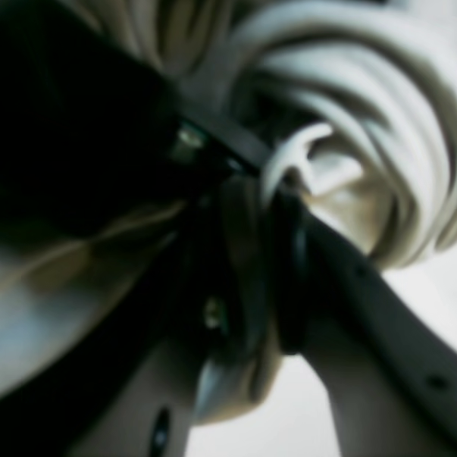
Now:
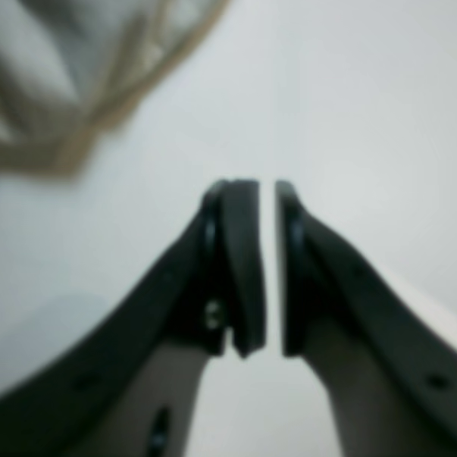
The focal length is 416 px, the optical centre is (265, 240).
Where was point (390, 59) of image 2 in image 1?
out of view
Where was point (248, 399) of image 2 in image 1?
[289, 452]
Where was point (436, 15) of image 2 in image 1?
out of view
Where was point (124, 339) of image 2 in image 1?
on the gripper
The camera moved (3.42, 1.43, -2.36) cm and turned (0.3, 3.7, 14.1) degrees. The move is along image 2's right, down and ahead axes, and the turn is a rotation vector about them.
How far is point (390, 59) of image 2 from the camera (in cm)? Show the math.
Match in image 1: out of view, so can't triangulate
Depth ≈ 23.8 cm
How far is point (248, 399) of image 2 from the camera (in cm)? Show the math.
Match in image 1: (289, 452)
Lens distortion: small
Without the rotation = (289, 452) rotated by (-0.3, -3.7, -14.1) degrees = (313, 445)
Parallax in x = 313 - 248 = 65 px
Pixels from centre = 313 - 265 = 48 px
Depth = (focal length * move right - pixels from centre * move ahead) / parallax = (416 * 3.42 - 48 * (-2.36)) / 65 = (1422.72 - (-113.28)) / 65 = 1536 / 65 = 23.6 cm
